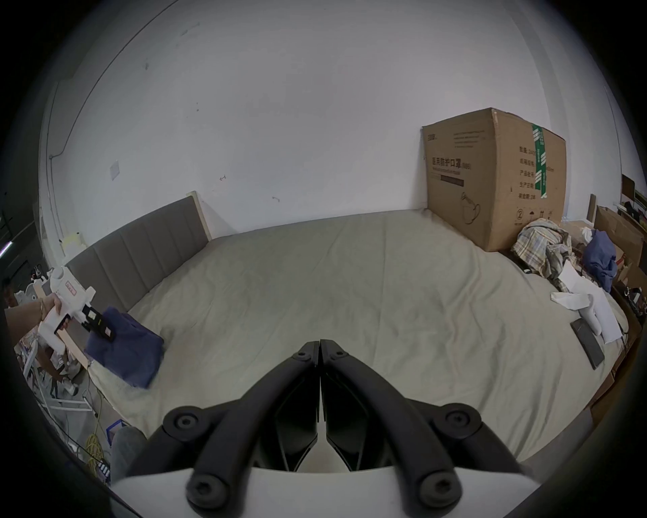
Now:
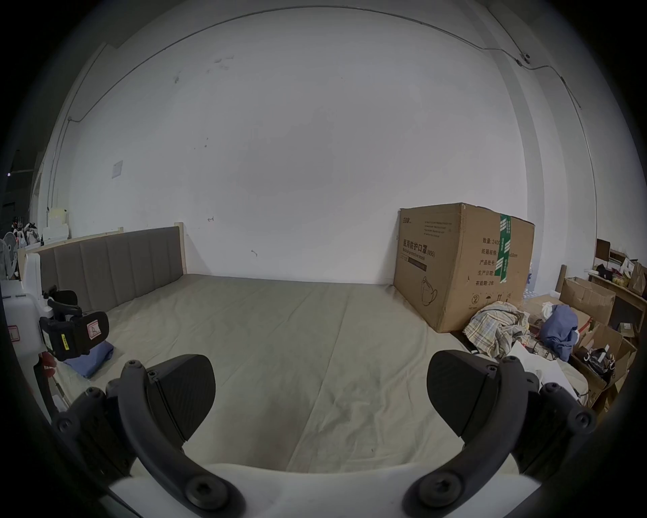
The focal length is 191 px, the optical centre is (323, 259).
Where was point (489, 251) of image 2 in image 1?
[527, 161]
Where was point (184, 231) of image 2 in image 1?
[198, 199]
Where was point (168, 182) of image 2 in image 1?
[170, 158]
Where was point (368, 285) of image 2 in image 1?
[402, 211]
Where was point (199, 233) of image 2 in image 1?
[214, 196]
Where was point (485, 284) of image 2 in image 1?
[528, 198]
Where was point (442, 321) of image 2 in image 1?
[490, 239]
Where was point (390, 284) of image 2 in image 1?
[425, 208]
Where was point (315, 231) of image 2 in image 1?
[336, 163]
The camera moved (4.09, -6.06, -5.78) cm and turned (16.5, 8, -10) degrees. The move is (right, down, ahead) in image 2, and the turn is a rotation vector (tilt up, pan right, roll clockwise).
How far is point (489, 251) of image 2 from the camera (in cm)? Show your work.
Same point in image 1: (527, 161)
Lens distortion: too large to triangulate
Depth by eye ≈ 54.7 cm
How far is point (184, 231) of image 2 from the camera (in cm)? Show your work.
Same point in image 1: (198, 199)
Lens distortion: too large to triangulate
Depth by eye ≈ 116.5 cm
